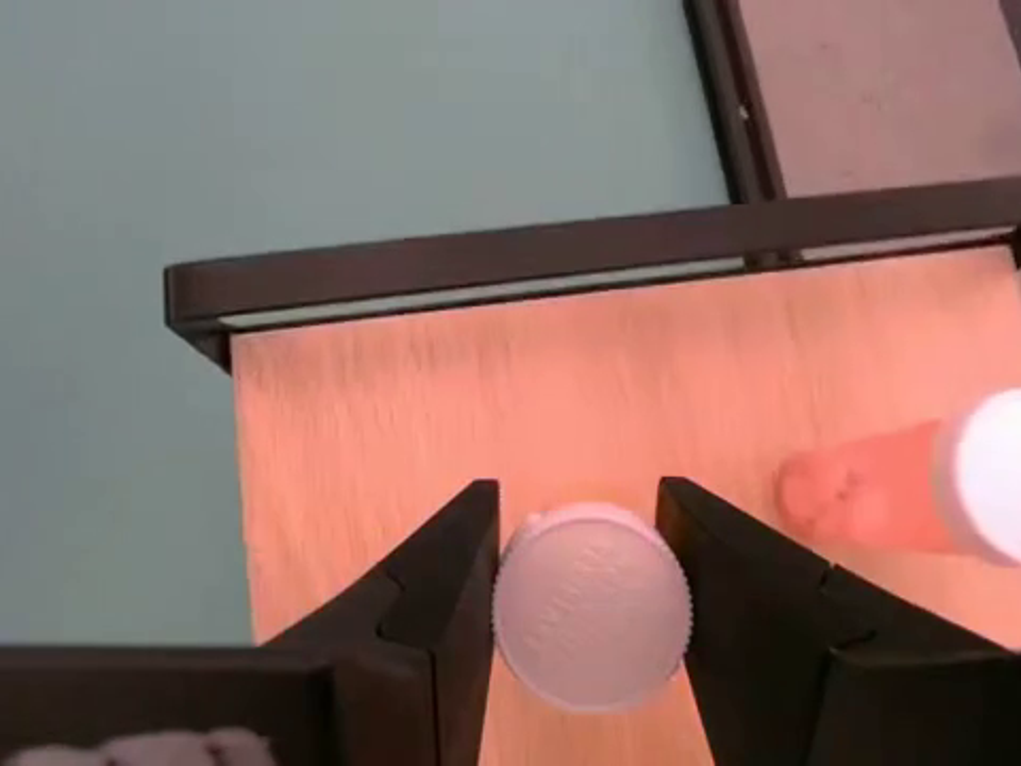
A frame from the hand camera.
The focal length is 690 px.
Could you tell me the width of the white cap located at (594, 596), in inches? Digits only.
1.0
